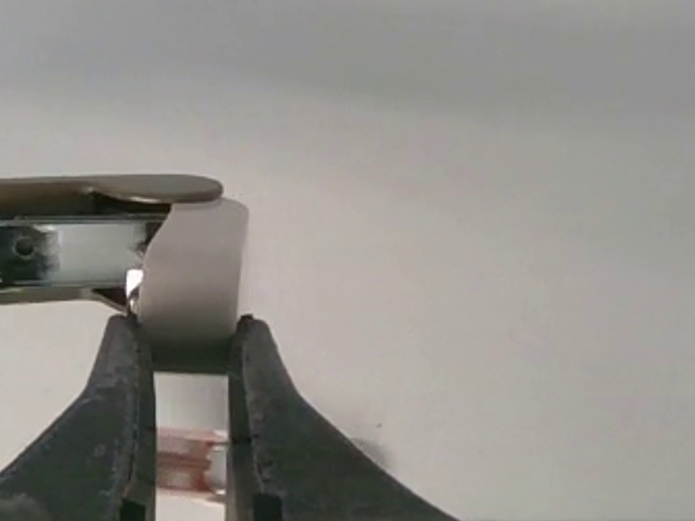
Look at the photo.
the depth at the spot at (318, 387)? ~0.335 metres
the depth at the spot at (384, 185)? ~0.343 metres
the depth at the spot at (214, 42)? ~0.374 metres
